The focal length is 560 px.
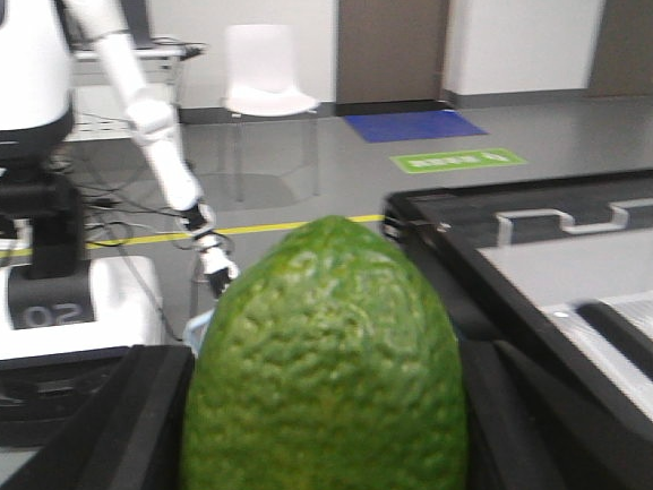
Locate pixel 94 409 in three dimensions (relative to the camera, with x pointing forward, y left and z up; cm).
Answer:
(9.5, 3.9, -2.8)

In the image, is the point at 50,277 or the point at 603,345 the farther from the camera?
the point at 50,277

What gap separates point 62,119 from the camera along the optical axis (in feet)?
4.058

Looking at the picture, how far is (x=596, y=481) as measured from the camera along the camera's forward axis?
75 mm

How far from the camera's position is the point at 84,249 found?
1.580 meters

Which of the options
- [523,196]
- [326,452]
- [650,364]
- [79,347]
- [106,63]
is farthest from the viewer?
[79,347]

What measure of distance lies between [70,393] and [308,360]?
152.5 centimetres

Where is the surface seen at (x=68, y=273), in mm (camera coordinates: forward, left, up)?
(1476, 679, -74)

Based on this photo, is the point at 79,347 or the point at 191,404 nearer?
the point at 191,404

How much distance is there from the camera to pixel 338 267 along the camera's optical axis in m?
0.101

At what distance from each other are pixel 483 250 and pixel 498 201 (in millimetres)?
84

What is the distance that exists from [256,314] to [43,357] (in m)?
1.503

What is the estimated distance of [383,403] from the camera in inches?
3.62

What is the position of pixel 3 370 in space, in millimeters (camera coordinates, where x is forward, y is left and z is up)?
(1387, 794, -310)

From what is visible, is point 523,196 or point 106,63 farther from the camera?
point 106,63

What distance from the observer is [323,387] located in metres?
0.091

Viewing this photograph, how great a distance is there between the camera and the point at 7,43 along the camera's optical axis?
110.5cm

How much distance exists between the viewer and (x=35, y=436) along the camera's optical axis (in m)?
1.459

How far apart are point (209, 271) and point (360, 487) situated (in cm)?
133.2

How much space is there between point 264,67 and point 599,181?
7.871 ft

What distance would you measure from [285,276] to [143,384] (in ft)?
0.107

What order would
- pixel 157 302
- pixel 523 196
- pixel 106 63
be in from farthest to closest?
pixel 157 302 → pixel 106 63 → pixel 523 196

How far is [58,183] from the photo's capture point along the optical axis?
52.84 inches
